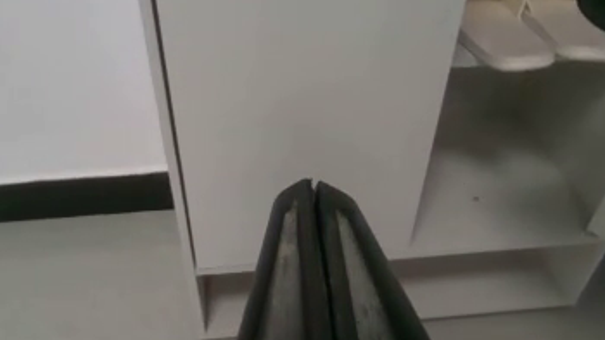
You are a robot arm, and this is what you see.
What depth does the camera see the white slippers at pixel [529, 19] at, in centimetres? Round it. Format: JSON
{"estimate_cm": 65}
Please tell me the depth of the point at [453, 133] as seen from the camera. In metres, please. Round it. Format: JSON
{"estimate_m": 0.88}
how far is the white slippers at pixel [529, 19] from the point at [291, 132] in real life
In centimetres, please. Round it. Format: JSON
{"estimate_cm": 31}
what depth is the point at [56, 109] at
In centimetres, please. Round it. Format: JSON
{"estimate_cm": 81}
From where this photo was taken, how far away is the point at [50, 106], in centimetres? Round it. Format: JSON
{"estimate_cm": 81}
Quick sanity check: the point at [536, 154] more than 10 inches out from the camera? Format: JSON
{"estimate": true}
